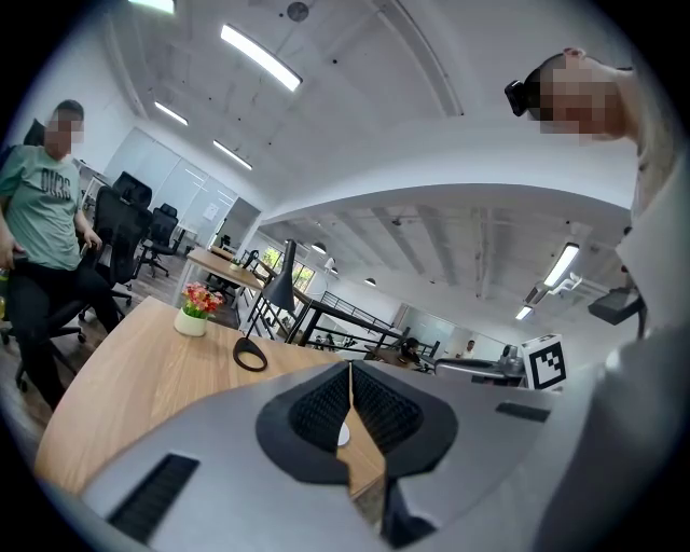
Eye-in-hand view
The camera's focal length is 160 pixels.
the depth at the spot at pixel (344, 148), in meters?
2.580 meters
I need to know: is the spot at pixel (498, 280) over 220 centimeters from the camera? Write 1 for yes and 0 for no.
1
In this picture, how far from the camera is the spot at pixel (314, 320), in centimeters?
150.4 centimeters
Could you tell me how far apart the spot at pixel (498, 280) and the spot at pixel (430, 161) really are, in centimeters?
407.0 centimeters
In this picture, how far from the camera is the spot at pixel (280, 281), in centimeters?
58.9 centimeters
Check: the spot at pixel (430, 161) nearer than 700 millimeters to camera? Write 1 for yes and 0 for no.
0
